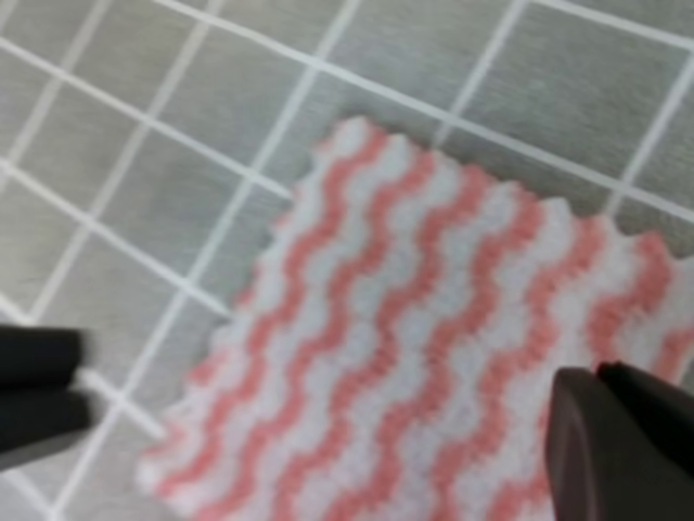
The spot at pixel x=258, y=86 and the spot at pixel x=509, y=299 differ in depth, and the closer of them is the spot at pixel x=509, y=299.
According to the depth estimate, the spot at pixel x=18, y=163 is 23.8 cm from the camera.
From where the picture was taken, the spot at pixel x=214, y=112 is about 21.2 cm away.
